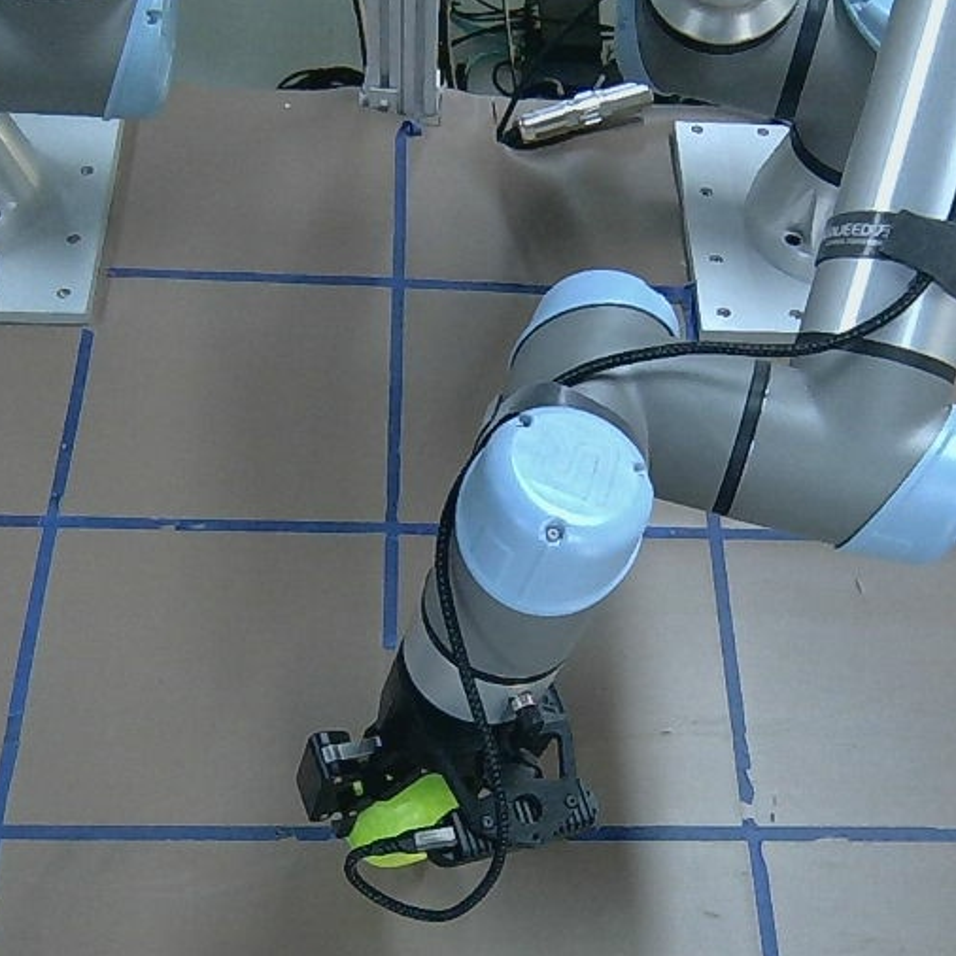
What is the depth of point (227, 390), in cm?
102.8
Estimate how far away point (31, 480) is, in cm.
98.0
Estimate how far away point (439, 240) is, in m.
1.117
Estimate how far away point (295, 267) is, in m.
1.096
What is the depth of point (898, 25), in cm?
58.6
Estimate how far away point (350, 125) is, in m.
1.174
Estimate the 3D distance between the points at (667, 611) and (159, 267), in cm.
51.2
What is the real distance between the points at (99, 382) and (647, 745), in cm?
51.2
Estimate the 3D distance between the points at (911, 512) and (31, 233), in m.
0.804
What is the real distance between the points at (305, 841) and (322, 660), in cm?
13.5
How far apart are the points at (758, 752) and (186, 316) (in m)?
0.569
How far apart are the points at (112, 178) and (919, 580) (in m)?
0.749
